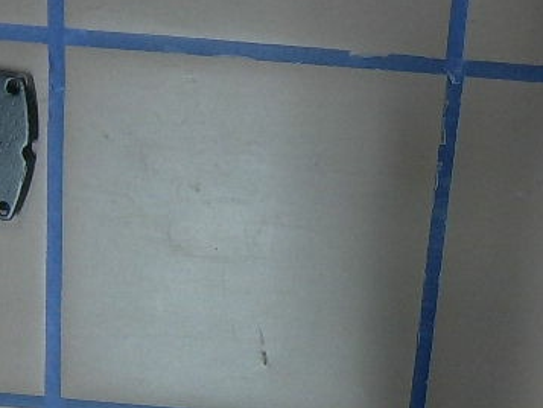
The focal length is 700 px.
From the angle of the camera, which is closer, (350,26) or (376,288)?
(350,26)

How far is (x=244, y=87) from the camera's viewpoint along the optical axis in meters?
0.429

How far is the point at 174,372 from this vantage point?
1.533 ft

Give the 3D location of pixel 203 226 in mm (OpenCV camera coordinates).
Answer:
(-43, 14, 447)

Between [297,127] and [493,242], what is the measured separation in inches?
5.61

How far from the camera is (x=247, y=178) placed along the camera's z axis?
17.29 inches

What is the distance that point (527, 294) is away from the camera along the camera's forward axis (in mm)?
437

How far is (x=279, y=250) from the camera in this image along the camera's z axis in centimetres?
44.6

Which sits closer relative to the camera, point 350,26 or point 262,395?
point 350,26

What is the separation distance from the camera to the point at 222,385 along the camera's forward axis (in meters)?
0.466

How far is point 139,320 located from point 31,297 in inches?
2.79

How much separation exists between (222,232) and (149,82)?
0.101 m

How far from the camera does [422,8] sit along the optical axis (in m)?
0.411

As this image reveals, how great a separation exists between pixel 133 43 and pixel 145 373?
212 mm

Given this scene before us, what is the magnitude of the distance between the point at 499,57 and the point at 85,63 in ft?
0.815

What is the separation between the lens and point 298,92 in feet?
1.399

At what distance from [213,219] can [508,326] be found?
0.658ft

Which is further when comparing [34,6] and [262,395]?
[262,395]

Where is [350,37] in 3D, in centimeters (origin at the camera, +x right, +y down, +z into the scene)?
(4.7, -9.9, 41.8)

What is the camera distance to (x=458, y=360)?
0.449m

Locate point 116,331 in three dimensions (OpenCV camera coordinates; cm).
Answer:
(-10.1, 8.3, 46.5)
